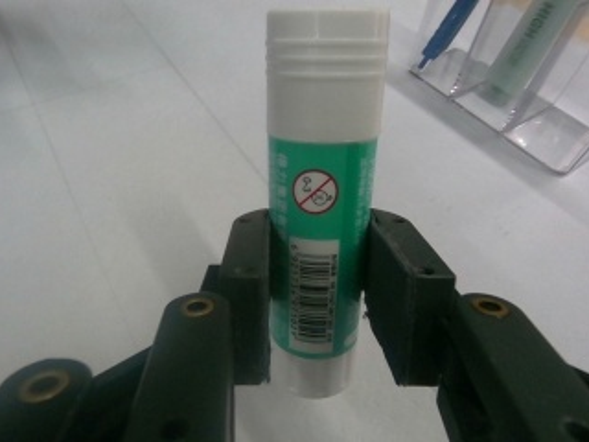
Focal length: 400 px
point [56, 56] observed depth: 276 mm
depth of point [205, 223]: 199 mm
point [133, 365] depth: 66 mm
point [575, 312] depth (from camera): 184 mm
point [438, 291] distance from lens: 74 mm
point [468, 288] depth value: 187 mm
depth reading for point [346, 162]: 83 mm
